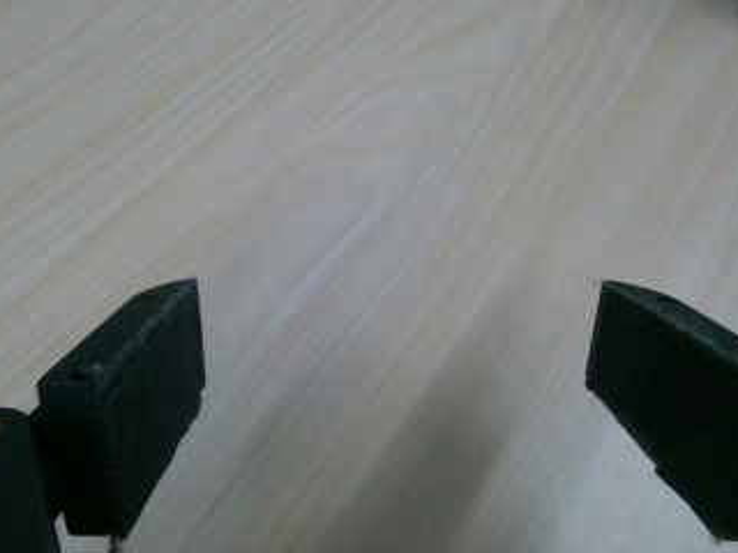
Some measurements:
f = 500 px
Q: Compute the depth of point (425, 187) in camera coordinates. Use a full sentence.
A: The camera sees point (425, 187) at a depth of 16.0 cm.
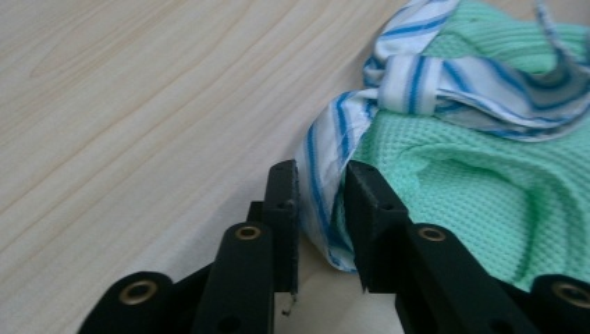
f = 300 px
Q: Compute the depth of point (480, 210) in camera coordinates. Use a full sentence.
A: The camera sees point (480, 210) at a depth of 10.2 cm.
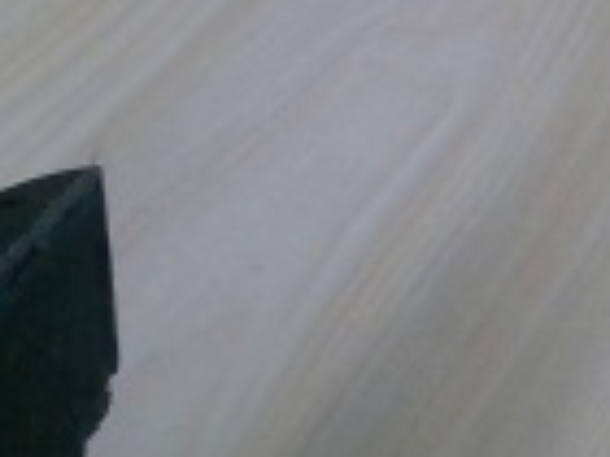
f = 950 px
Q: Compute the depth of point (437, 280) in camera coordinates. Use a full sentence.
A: The camera sees point (437, 280) at a depth of 20.4 cm.
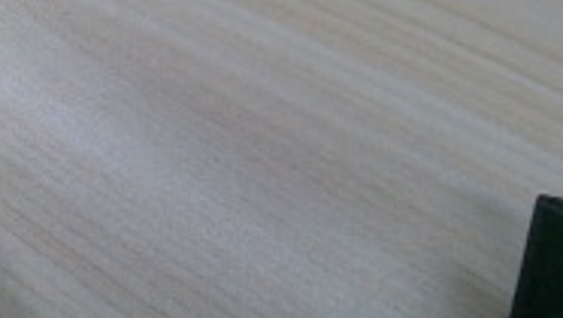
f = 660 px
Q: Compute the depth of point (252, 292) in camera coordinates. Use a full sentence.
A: The camera sees point (252, 292) at a depth of 10.3 cm.
